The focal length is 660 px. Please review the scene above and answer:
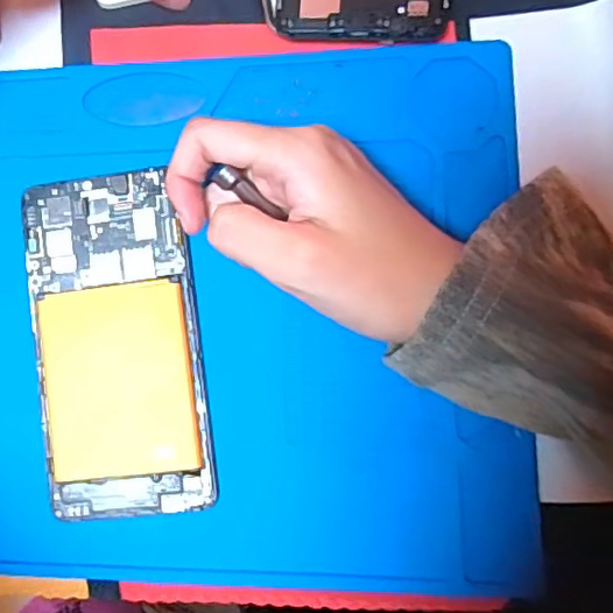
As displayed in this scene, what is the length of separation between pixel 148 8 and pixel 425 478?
0.244 metres

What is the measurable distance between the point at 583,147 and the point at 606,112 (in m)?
0.016

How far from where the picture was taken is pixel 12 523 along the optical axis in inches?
11.26

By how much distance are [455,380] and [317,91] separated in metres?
0.135

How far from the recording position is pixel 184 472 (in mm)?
281

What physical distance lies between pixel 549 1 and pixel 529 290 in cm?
13.8

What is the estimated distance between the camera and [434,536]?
0.294 metres

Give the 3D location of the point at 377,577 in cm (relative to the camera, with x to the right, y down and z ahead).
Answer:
(2.5, 11.2, 29.7)

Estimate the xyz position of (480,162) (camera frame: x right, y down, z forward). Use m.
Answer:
(0.070, -0.062, 0.300)

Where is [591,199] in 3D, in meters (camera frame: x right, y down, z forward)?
(0.114, -0.046, 0.306)

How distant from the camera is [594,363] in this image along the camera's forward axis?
24.4 centimetres

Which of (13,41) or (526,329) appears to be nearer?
(526,329)

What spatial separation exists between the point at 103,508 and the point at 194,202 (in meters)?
0.138

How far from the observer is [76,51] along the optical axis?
29.2 cm

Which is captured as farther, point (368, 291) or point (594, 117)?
point (594, 117)

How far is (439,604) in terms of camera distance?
0.312 meters

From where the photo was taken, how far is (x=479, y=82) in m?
0.302

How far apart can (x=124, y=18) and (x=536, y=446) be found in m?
0.261

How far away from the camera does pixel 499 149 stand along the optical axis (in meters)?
0.300

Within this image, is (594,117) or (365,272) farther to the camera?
(594,117)

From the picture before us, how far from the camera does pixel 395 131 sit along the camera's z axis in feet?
0.984
